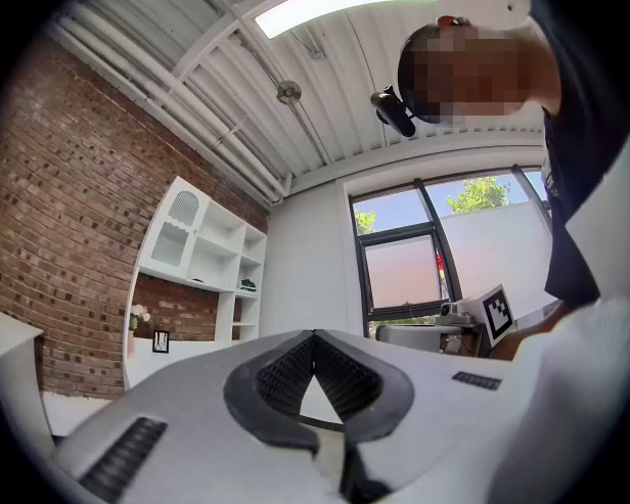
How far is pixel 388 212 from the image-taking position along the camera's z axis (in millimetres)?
1776

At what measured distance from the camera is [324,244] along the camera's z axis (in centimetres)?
167.0

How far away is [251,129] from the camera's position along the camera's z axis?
56.41 inches

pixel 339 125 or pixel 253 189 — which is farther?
pixel 253 189

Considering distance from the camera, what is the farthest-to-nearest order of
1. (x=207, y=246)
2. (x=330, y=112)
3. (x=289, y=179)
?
(x=289, y=179) > (x=330, y=112) > (x=207, y=246)

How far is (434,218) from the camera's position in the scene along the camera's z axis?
141.1 centimetres

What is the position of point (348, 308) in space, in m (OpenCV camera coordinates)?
(0.298, 0.505, 1.323)

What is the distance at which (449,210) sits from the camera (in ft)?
4.69

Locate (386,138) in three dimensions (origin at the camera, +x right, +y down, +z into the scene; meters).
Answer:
(0.892, -1.409, 1.558)

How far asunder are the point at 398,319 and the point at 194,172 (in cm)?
250.4

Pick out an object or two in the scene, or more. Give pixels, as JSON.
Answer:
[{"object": "dark-framed window", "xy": [415, 256]}, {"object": "red brick wall", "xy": [66, 192]}]

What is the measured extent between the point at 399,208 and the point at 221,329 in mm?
2254

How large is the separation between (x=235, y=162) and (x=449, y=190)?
2535 mm

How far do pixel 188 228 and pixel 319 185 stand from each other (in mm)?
1703

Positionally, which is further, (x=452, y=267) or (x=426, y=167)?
(x=426, y=167)

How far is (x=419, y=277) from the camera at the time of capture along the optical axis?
1425 millimetres

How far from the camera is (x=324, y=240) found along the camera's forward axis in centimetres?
169.2

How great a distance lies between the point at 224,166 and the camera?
142.7 cm
